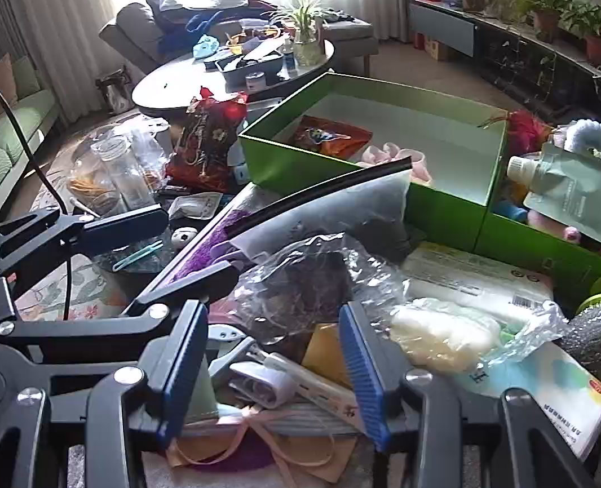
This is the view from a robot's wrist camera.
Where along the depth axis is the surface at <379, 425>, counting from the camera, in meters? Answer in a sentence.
The surface at <379, 425> sits about 0.07 m away.
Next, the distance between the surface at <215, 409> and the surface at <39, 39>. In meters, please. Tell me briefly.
Just about 2.68 m.
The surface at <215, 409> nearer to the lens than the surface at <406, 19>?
Yes
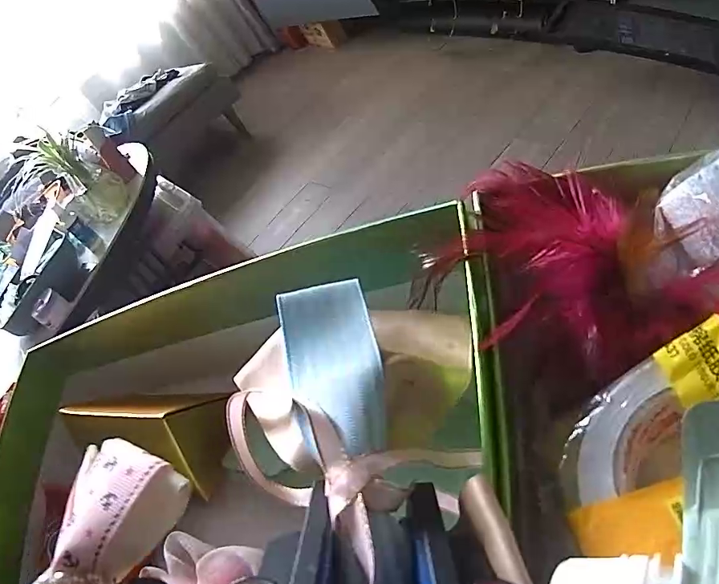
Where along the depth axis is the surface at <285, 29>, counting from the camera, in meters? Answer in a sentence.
The surface at <285, 29> sits about 2.11 m away.
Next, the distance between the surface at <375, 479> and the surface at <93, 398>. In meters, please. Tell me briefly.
Just about 0.23 m.
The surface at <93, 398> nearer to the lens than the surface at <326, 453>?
No
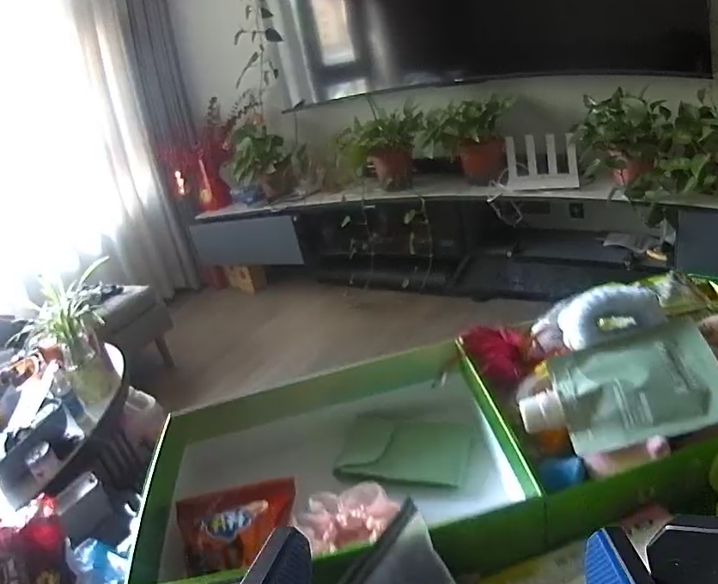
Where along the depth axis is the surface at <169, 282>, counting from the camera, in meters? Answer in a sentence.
The surface at <169, 282> sits about 2.72 m away.
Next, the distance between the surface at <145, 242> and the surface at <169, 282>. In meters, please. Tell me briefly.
Just about 0.26 m.
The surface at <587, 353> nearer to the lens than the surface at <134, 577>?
No
